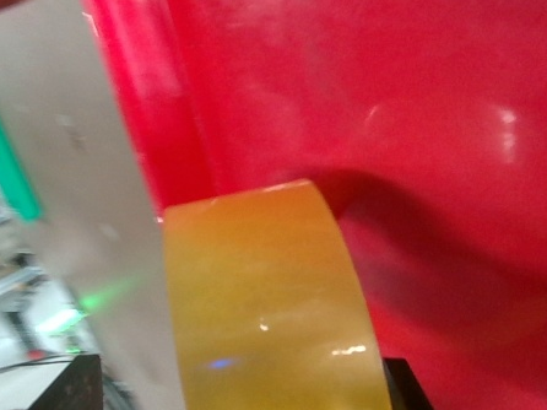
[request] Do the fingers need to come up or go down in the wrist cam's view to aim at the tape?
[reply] Up
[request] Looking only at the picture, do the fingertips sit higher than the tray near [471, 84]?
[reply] No
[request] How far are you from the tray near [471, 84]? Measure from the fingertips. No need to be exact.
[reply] 115 mm
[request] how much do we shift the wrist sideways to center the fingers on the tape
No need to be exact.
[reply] Right by 7 mm
